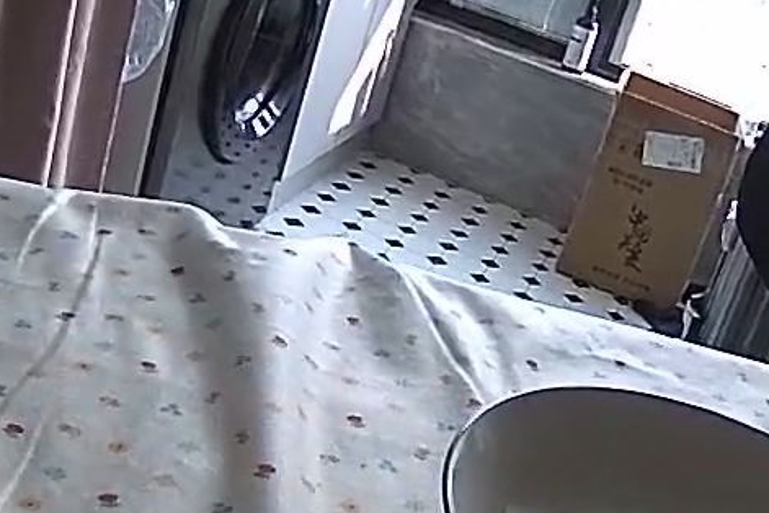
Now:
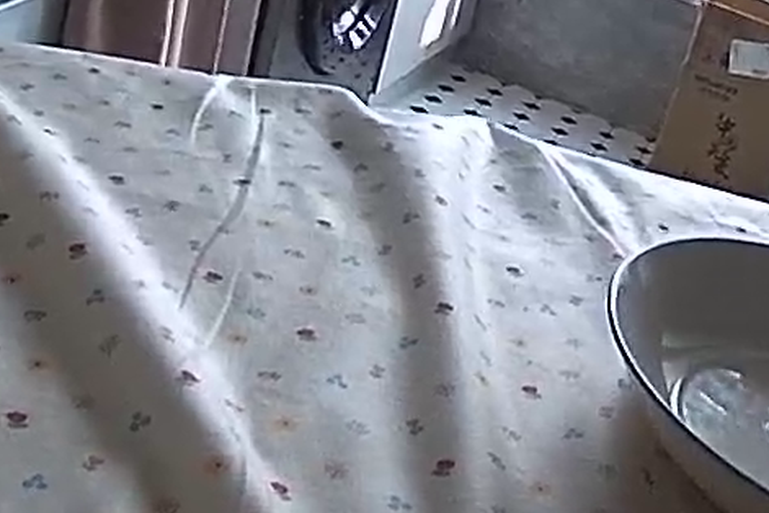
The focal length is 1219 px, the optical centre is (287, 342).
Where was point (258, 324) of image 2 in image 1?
[56, 487]
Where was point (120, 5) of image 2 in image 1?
[6, 91]
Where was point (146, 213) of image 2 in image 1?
out of view
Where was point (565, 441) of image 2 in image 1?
out of view
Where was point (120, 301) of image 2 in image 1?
out of view
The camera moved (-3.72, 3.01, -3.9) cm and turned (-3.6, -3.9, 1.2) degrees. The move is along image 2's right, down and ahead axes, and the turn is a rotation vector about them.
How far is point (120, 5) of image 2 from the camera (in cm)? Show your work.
In image 1: (6, 91)
Lens distortion: too large to triangulate
Estimated depth ≈ 131.5 cm
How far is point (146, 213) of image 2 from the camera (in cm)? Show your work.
In image 1: out of view, so can't triangulate
Estimated depth ≈ 48.4 cm
